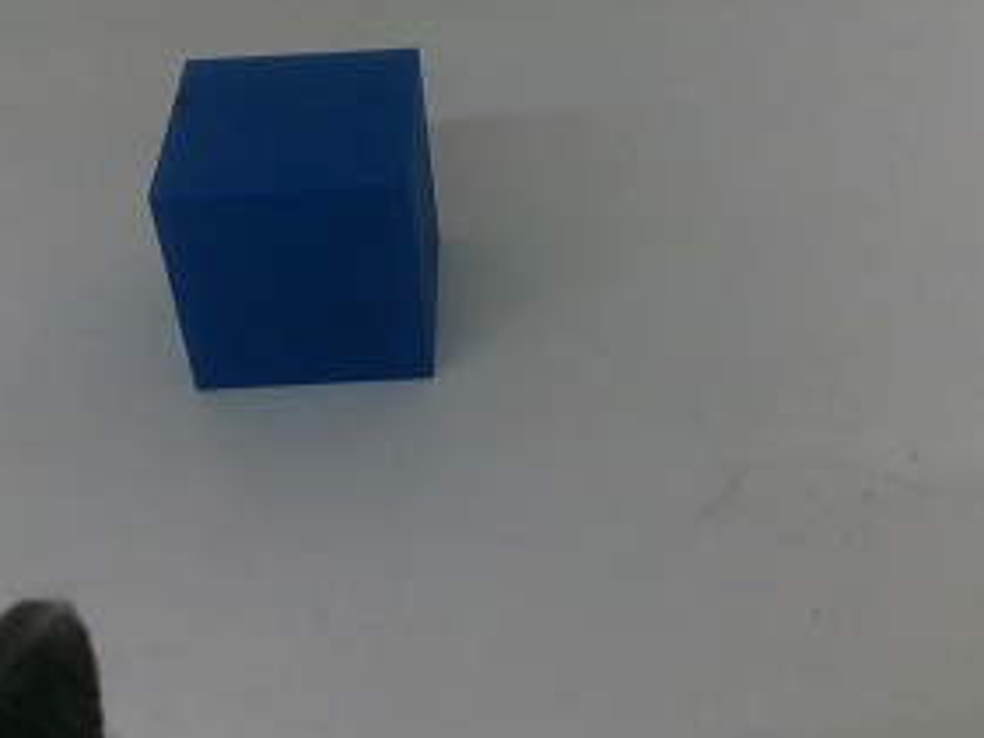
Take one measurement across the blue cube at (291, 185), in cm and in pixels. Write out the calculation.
Actual size ≈ 6.9 cm
Edge pixels: (285, 58), (301, 382)
Size in pixels = √((301 − 285)² + (382 − 58)²) = 324 px
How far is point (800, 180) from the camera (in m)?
0.381
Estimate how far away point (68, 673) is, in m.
0.108
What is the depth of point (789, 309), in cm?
34.4
